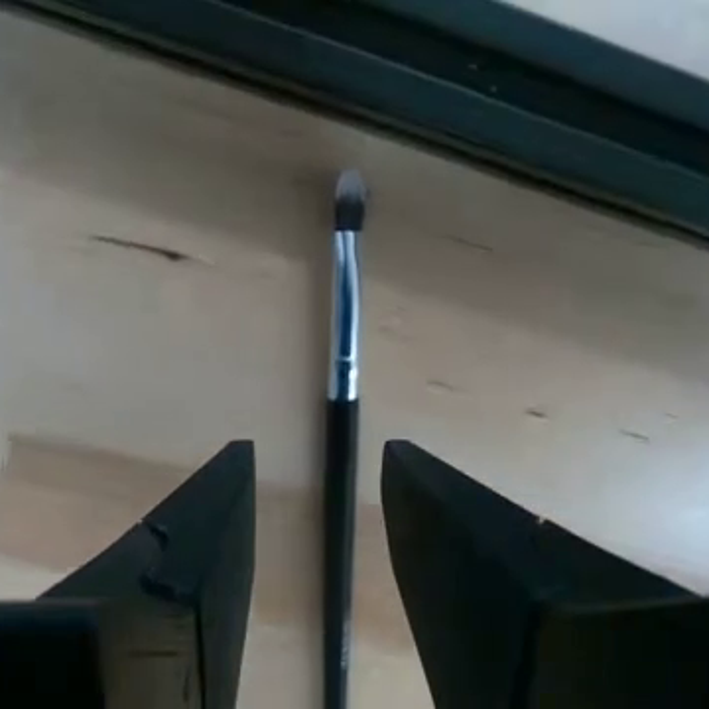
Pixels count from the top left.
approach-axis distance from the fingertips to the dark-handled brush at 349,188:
1.4 cm
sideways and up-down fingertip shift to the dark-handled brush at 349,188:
0.3 cm to the right and 4.4 cm up
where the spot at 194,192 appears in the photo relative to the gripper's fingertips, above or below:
above
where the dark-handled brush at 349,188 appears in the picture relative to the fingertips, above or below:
above
